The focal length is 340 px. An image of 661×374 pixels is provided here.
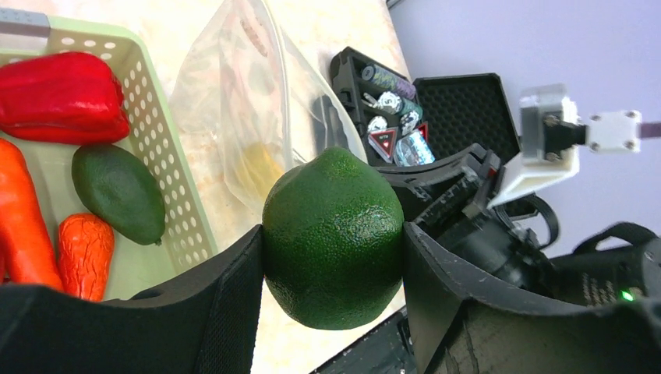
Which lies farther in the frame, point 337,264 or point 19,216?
point 19,216

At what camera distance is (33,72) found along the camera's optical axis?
0.821ft

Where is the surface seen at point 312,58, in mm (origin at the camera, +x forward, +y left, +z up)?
(597, 41, 229)

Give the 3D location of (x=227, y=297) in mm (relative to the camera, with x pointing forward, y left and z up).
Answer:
(85, 27, -28)

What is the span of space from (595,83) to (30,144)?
0.86m

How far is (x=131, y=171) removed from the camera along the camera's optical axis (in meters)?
0.28

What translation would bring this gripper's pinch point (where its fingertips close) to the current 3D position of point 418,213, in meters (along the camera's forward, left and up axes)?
(0.088, -0.058, 0.001)

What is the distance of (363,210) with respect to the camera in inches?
4.85

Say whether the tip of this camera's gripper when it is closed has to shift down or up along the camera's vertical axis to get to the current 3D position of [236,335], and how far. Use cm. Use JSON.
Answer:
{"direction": "down", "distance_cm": 2.2}

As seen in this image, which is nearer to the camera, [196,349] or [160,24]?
[196,349]

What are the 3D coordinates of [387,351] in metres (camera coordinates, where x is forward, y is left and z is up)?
(0.524, -0.080, -0.256)

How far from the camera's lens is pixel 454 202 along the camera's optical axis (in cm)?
21.0

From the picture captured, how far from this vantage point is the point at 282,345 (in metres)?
0.40

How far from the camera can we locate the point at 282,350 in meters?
0.40

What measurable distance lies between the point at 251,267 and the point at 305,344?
36.3 centimetres

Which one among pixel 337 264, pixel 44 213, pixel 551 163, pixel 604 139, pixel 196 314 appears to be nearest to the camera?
pixel 196 314

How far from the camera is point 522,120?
0.593 ft

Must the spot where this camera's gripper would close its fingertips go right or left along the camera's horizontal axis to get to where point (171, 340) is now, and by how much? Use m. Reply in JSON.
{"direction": "left", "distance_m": 0.028}

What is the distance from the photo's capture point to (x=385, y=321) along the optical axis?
0.54 m

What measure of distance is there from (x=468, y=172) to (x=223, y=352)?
0.17 meters

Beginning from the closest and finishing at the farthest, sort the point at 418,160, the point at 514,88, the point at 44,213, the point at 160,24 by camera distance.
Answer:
1. the point at 44,213
2. the point at 160,24
3. the point at 418,160
4. the point at 514,88

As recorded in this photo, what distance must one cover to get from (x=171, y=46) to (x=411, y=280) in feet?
1.38

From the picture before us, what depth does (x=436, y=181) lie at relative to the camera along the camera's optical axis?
0.709 feet

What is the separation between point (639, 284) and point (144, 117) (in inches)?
14.31

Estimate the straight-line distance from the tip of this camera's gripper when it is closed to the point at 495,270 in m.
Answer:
0.13

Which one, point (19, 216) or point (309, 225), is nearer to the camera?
point (309, 225)

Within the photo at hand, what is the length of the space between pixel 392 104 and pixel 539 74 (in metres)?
0.35
